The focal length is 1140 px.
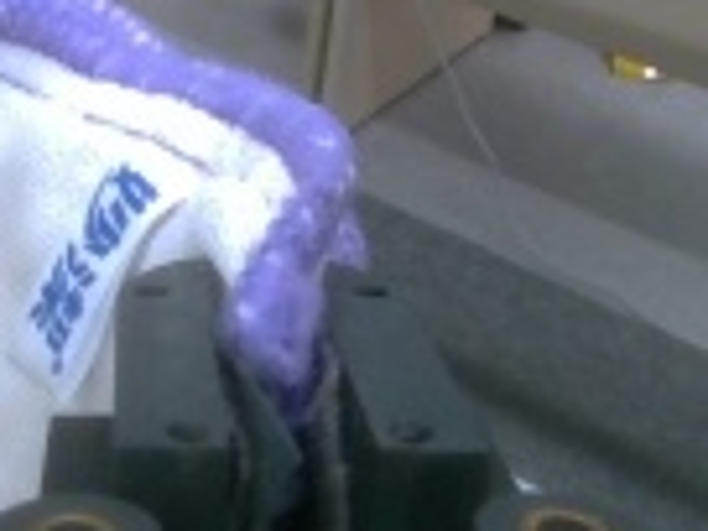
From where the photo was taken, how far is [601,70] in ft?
7.15

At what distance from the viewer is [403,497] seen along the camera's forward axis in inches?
3.05

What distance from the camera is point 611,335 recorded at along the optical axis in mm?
1614

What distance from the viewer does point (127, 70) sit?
0.13 metres

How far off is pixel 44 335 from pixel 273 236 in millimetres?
28

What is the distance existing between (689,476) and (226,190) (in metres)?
1.41

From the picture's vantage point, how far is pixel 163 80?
0.419ft

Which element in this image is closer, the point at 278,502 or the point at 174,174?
the point at 278,502

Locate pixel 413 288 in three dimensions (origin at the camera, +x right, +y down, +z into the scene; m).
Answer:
(0.077, 0.033, 1.630)

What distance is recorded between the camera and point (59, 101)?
0.418ft

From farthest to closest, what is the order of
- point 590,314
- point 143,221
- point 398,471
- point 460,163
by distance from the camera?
point 460,163
point 590,314
point 143,221
point 398,471

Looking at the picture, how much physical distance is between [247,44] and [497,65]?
0.46 metres

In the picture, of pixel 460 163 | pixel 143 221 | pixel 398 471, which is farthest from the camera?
pixel 460 163

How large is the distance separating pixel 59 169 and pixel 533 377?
4.718ft

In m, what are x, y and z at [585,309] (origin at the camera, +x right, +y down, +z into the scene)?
(0.310, 0.061, 1.651)

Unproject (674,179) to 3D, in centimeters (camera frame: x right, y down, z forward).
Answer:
(49.9, -13.8, 193.8)

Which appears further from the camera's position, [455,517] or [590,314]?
[590,314]

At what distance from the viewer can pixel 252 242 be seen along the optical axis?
10.8cm

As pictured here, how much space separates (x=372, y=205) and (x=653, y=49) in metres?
0.46

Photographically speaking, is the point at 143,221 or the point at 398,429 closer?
the point at 398,429

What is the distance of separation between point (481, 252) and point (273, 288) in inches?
64.06

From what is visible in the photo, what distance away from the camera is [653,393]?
1.54 metres

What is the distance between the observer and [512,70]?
214.1 centimetres
